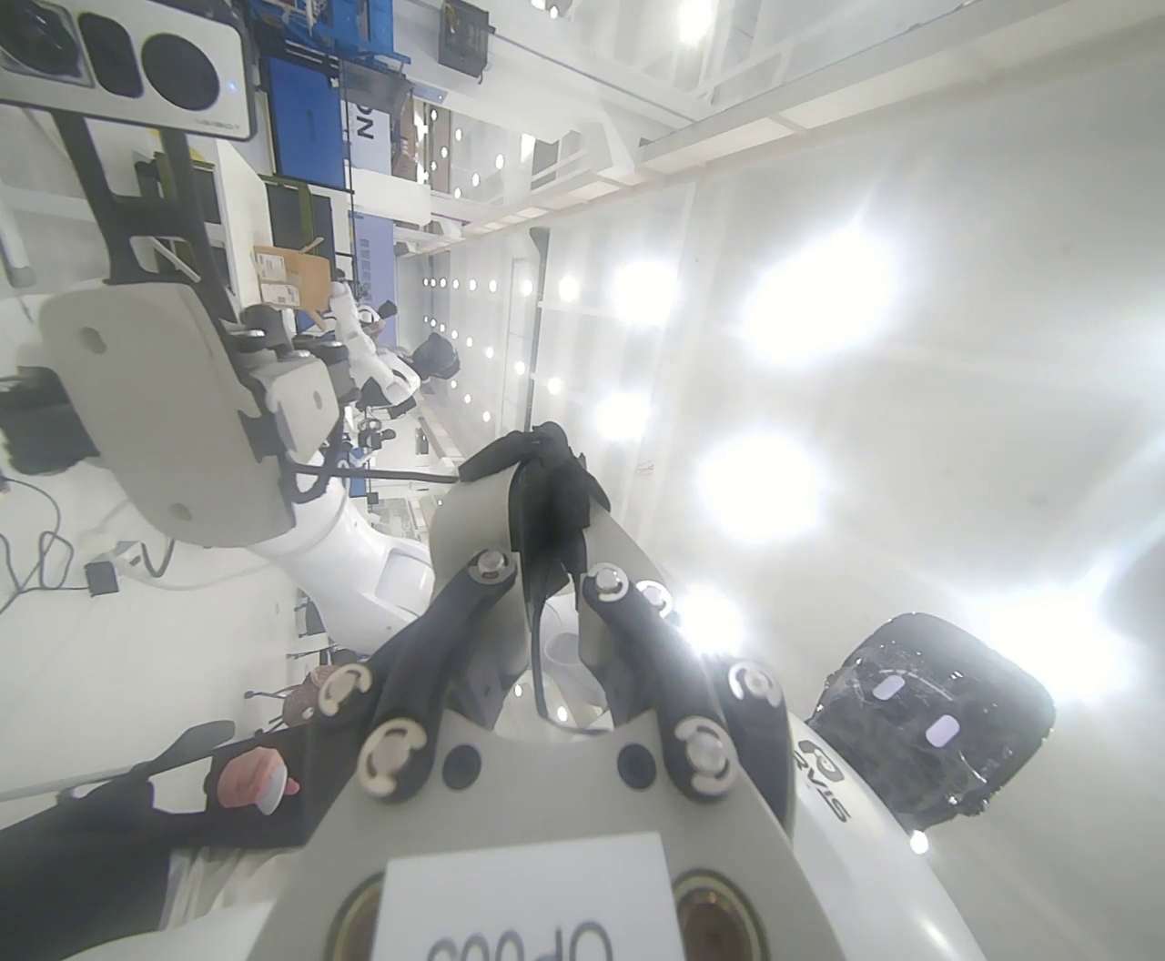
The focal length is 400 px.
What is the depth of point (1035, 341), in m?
2.655
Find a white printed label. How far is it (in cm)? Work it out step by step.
Position in the image: (596, 899)
Edge pixels: (381, 897), (672, 897)
Span in the image = 672 − 381 = 291 px
Actual span ≈ 3.5 cm
Distance = focal length × actual span ÷ span in the image = 400 × 3.5 ÷ 291 = 4.8 cm
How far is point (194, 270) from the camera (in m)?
0.179
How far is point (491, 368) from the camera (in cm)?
715.1
